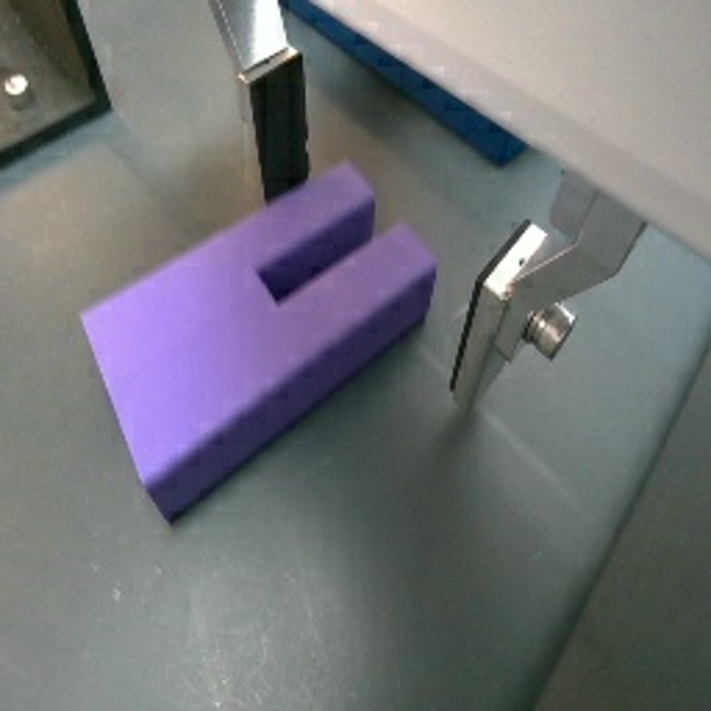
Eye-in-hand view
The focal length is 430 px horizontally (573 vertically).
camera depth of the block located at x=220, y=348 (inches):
4.9
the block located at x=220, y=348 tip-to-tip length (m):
0.098
